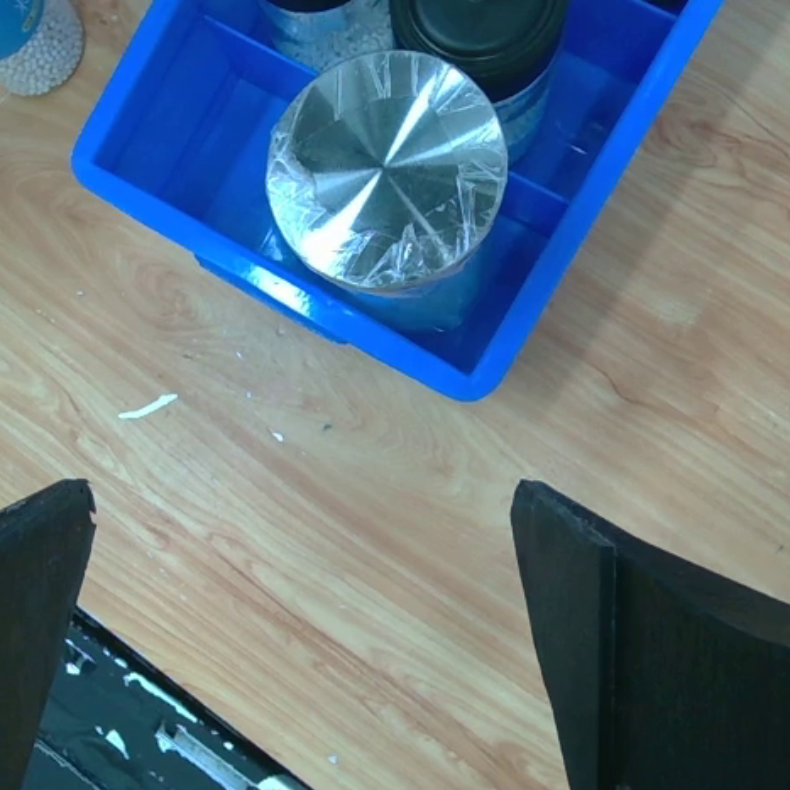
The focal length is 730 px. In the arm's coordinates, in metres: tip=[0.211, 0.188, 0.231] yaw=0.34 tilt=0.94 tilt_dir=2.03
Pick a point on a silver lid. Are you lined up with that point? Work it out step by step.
Silver lid: pixel (386, 168)
Where the gripper would land if it went straight down: (387, 471)
Error right in the image: about 0.015 m
Error up in the image: about 0.089 m
Image right, in the arm's axes = (cos(yaw), sin(yaw)) = (cos(0.34), sin(0.34)) = (0.943, 0.333)
Image up, in the arm's axes = (-sin(yaw), cos(yaw)) = (-0.333, 0.943)
Move = error right * image right + error up * image up = 0.015 * (0.943, 0.333) + 0.089 * (-0.333, 0.943) = (-0.015, 0.089) m
Target = tip + move = (0.211, 0.188) + (-0.015, 0.089) = (0.196, 0.277) m
Length of the move = sqrt((-0.015)^2 + 0.089^2) = 0.090 m
Lined up (within 0.02 m)? 0.090 >= 0.02, so no
